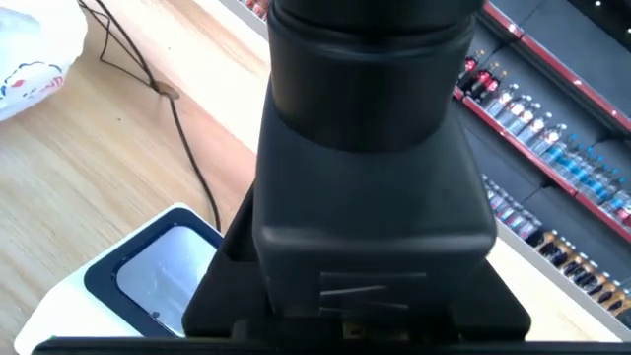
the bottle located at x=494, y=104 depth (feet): 5.5
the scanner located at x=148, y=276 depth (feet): 0.7
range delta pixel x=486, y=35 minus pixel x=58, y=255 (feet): 5.0
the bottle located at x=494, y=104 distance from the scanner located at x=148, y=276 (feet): 6.0
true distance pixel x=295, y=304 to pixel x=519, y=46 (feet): 6.9
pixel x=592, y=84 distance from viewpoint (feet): 5.7
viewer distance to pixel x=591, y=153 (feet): 5.5
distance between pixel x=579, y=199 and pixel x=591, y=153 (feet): 0.8
